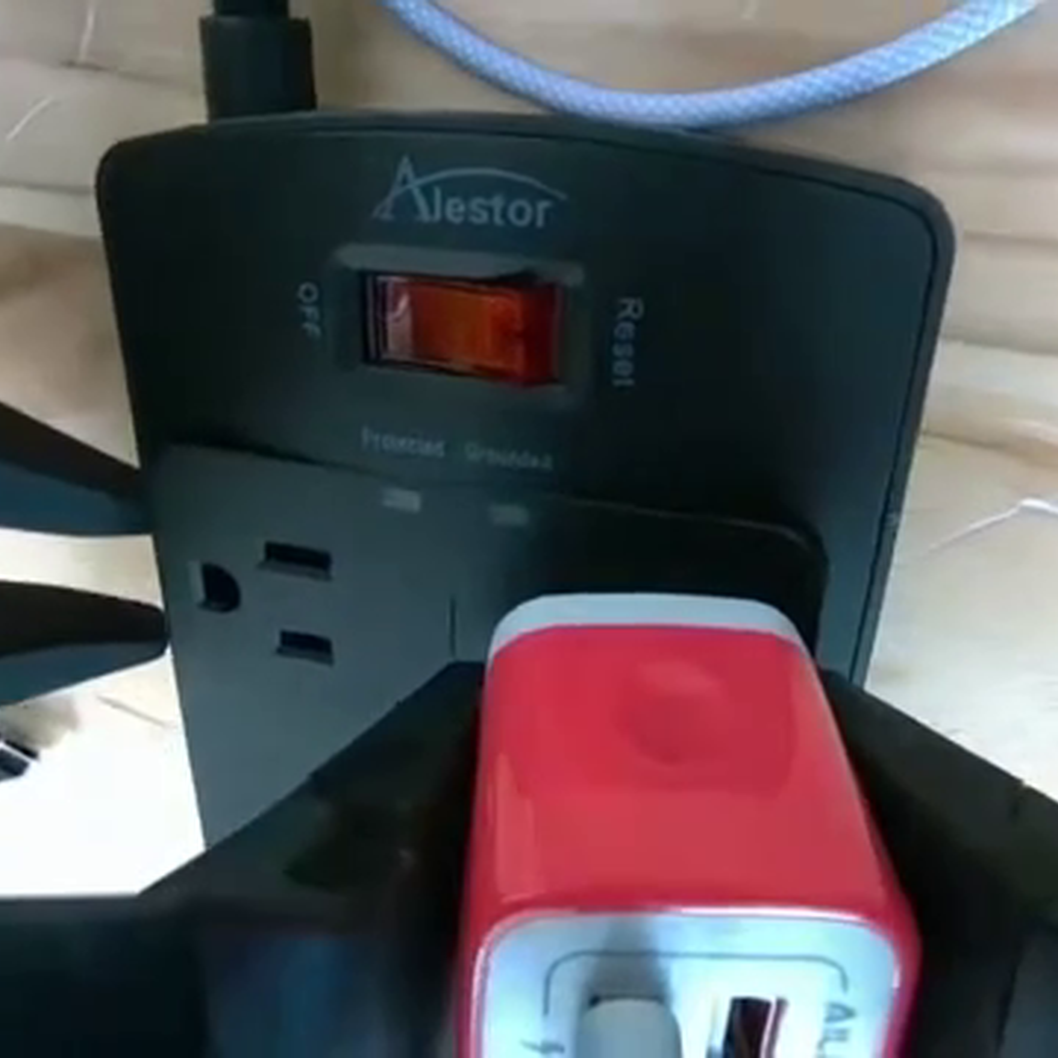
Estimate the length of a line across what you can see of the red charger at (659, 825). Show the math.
Real span ≈ 3.0 cm
Opposite edges: (474, 825), (871, 825)
Span in the image = 871 - 474 = 397 px
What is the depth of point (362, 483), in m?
0.115
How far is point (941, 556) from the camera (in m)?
0.113
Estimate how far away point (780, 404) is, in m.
0.099
